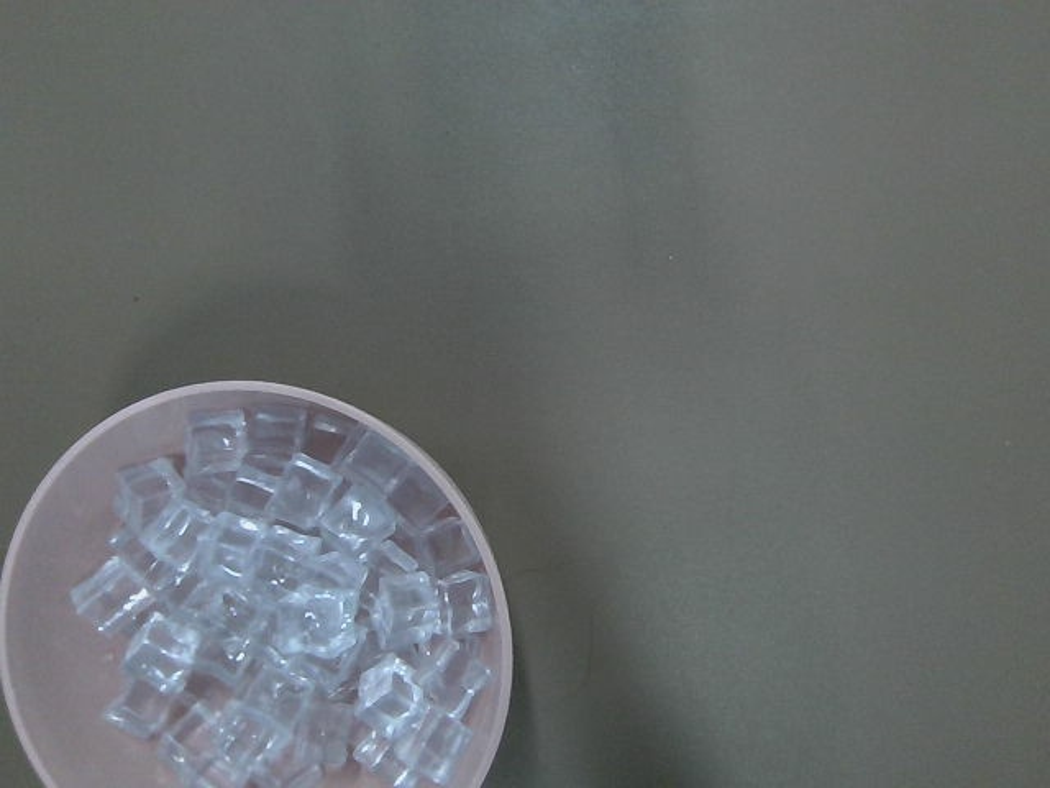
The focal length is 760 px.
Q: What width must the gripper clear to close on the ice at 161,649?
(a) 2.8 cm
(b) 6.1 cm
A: (a) 2.8 cm
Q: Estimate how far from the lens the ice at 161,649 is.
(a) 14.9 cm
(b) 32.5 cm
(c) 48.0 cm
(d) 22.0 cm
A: (b) 32.5 cm
